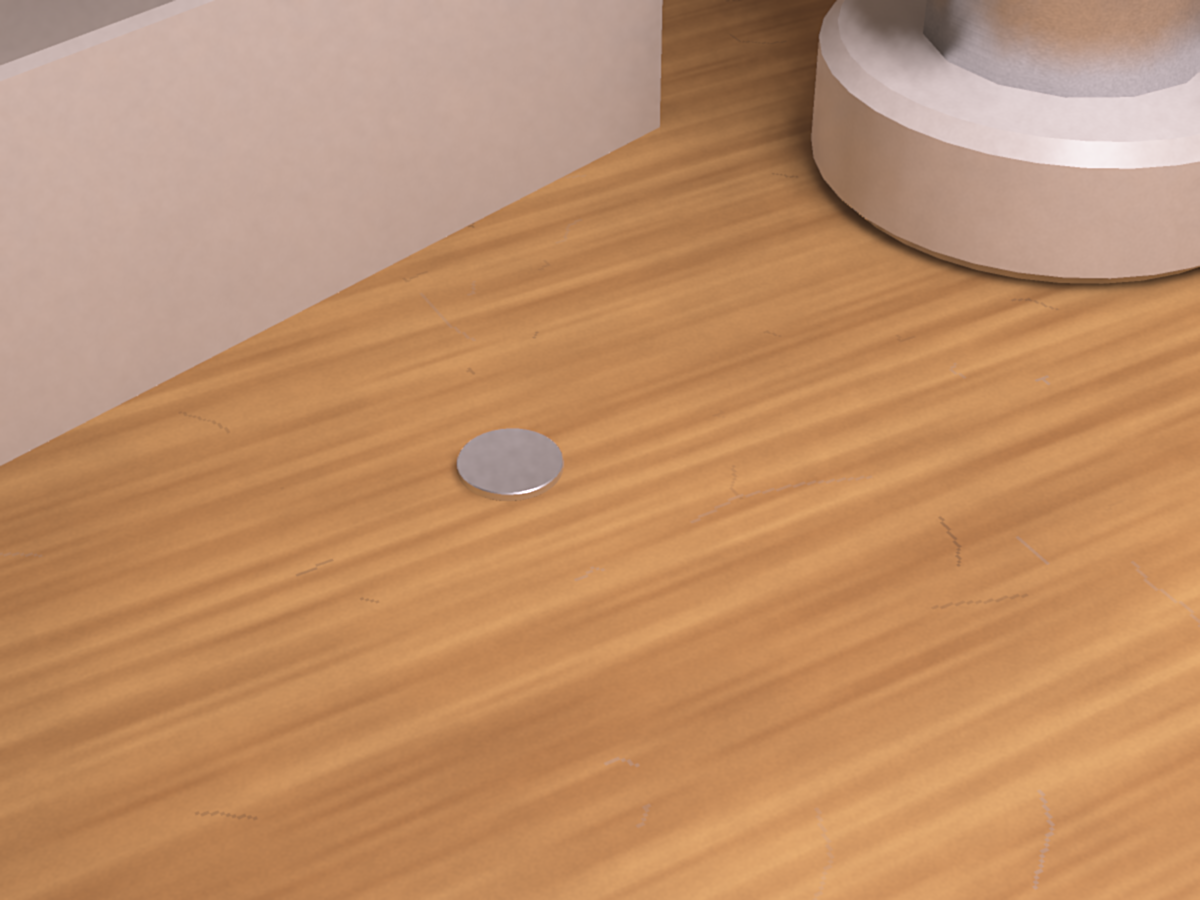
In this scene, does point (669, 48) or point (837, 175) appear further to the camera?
point (669, 48)

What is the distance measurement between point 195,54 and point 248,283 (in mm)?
53

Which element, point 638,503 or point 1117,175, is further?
point 1117,175

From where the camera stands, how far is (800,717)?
11.87 inches

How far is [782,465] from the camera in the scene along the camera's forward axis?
0.35 metres

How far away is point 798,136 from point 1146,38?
9.5cm

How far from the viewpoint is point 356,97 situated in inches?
15.01

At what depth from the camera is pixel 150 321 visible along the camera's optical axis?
366mm

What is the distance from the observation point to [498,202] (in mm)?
429

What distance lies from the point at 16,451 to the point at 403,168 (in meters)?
0.10

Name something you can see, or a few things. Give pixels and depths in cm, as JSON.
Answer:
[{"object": "coin", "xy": [510, 464], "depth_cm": 35.1}]

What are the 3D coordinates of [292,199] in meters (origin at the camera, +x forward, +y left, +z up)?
(0.380, 0.064, 0.052)

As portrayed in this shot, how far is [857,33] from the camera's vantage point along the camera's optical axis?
42.4 centimetres

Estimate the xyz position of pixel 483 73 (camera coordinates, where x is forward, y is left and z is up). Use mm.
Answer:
(406, 26, 83)

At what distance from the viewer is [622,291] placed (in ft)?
1.32

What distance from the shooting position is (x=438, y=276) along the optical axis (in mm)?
407

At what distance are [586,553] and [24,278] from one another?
0.12 meters

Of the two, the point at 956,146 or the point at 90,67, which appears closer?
the point at 90,67
